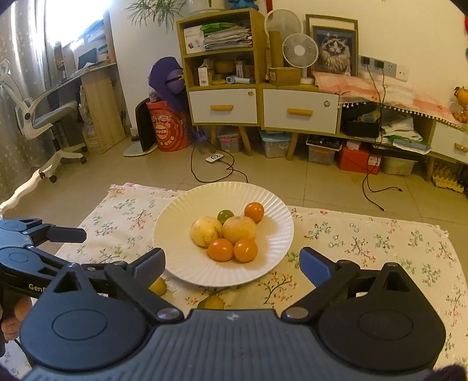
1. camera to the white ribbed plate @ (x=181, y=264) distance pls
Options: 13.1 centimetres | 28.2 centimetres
28.2 centimetres
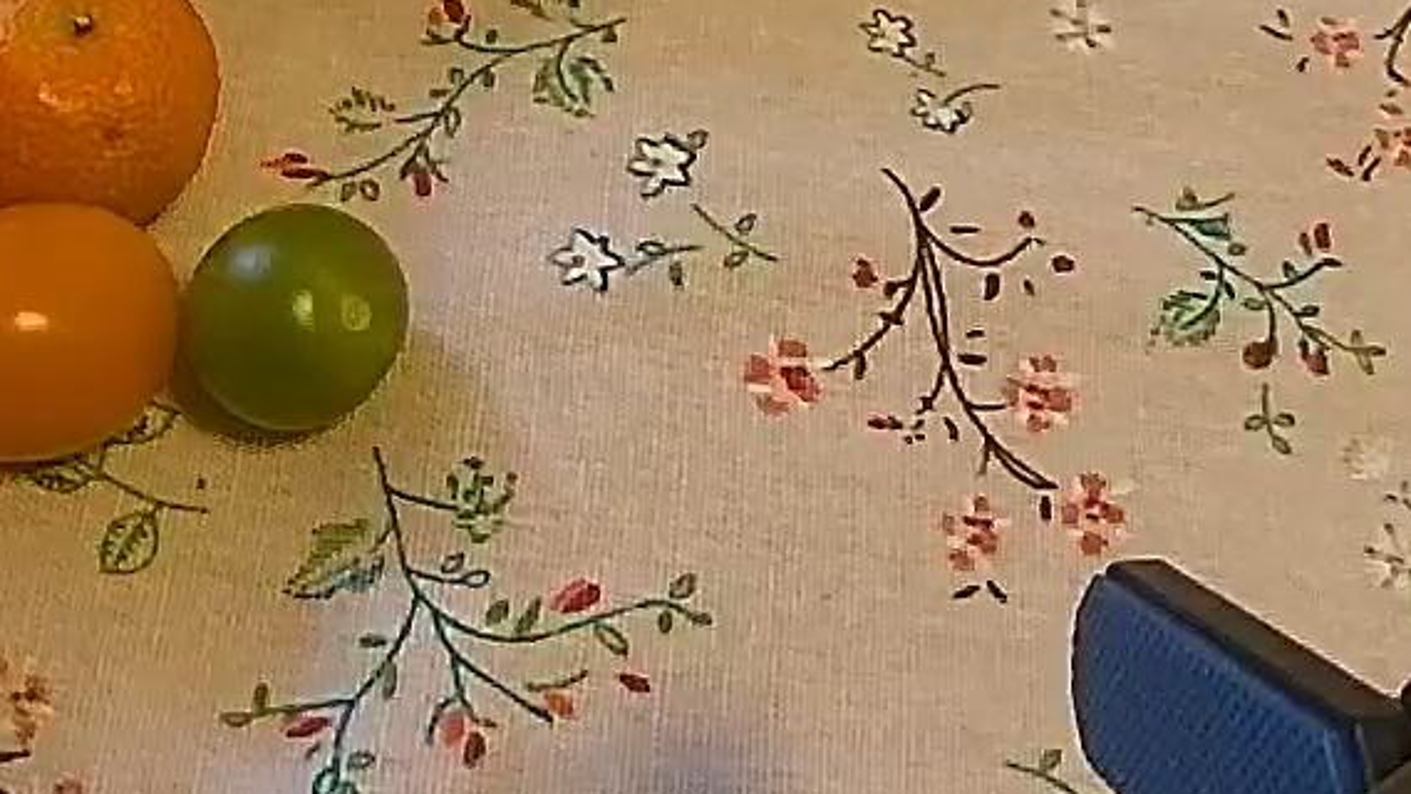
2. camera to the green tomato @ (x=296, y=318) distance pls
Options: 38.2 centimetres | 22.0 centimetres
22.0 centimetres
